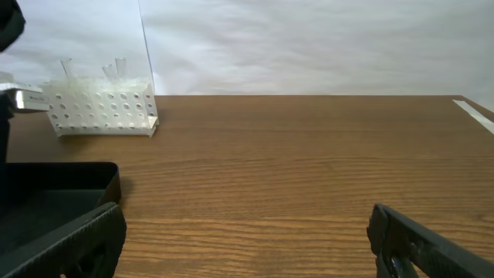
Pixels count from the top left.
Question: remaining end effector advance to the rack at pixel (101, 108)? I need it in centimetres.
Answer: 34.1 cm

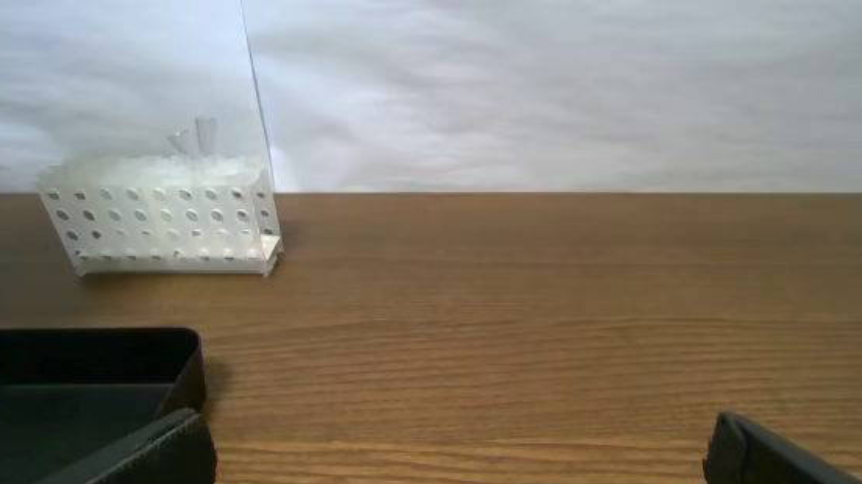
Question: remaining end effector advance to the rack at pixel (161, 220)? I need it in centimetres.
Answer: 34.1 cm

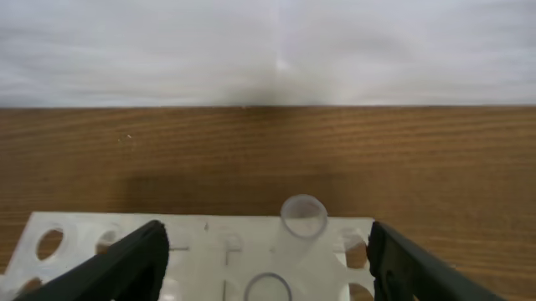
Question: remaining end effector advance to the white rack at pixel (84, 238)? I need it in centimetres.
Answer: 2.5 cm

